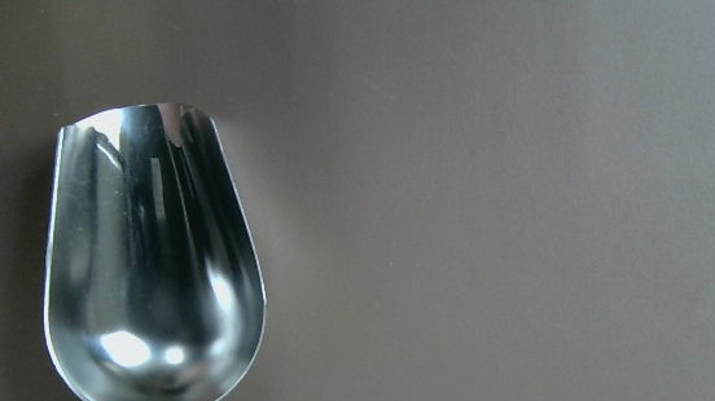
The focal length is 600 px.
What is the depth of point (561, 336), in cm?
32.4
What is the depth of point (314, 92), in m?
0.294
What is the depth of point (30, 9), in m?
0.278
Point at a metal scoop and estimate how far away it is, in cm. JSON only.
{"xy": [154, 263], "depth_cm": 28.1}
